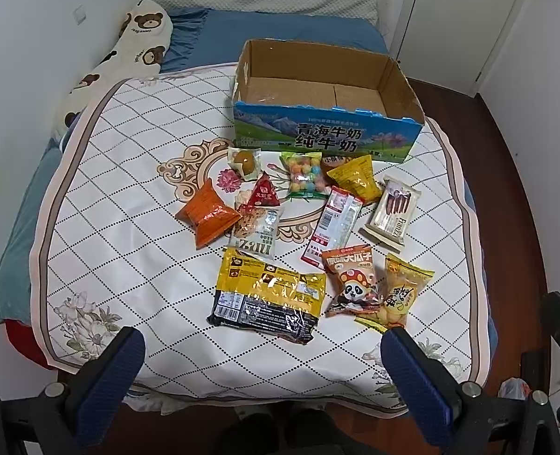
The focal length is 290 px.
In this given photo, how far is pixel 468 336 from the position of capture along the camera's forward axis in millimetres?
267

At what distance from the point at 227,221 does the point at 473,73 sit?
2165 millimetres

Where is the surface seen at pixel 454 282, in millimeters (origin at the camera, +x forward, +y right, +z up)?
(294, 212, -63)

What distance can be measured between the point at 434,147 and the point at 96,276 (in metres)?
0.498

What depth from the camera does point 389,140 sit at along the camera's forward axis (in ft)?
1.035

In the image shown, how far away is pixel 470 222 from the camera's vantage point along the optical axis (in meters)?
0.328

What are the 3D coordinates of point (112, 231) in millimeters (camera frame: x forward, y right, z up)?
(281, -188, -3)

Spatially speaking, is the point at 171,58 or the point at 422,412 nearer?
the point at 422,412

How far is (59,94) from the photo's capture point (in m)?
0.724

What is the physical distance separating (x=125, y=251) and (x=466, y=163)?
1.663m

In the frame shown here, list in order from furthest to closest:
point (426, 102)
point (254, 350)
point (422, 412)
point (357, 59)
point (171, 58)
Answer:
point (426, 102) → point (171, 58) → point (357, 59) → point (254, 350) → point (422, 412)

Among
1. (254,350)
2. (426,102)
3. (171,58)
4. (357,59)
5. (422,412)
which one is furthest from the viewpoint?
(426,102)

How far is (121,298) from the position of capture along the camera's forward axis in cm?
26.9

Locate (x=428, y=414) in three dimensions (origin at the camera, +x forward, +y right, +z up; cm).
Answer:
(7.0, 5.1, -6.1)

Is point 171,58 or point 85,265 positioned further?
point 171,58

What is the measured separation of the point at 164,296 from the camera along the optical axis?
272 mm

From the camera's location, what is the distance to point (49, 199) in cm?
28.4

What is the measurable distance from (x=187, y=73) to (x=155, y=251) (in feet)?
0.942

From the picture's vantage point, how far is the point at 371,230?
312 mm

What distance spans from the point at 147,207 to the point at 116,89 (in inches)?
9.09

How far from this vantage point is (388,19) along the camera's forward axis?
124.7 cm

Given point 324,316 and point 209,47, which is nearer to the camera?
point 324,316

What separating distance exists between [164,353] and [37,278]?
0.657 ft
